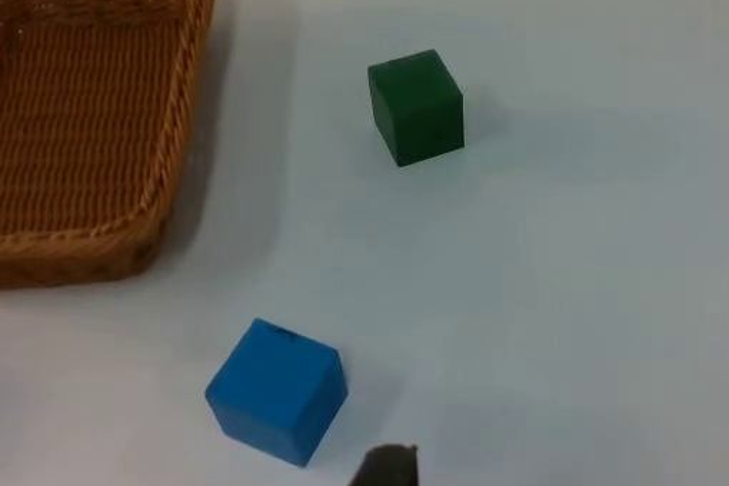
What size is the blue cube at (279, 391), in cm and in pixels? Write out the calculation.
Actual size ≈ 6.5 cm
Edge pixels: (225, 364), (334, 418)
Size in pixels = √((334 − 225)² + (418 − 364)²) = 122 px
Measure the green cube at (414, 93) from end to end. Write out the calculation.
Actual size ≈ 6.5 cm
Edge pixels: (404, 58), (432, 155)
Size in pixels = √((432 − 404)² + (155 − 58)²) = 101 px
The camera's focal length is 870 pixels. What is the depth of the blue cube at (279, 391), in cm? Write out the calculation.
Depth = focal length × actual size / size in pixels = 870 × 6.5 / 122 = 46.4 cm
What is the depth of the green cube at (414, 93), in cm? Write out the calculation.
Depth = focal length × actual size / size in pixels = 870 × 6.5 / 101 = 56.0 cm
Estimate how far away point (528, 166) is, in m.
0.581
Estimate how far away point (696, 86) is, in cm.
62.4
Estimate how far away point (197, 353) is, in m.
0.501
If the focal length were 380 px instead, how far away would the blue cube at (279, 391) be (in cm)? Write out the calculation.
Depth = focal length × actual size / size in pixels = 380 × 6.5 / 122 = 20.2 cm
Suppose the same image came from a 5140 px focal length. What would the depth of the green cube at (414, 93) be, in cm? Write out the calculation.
Depth = focal length × actual size / size in pixels = 5140 × 6.5 / 101 = 330.8 cm
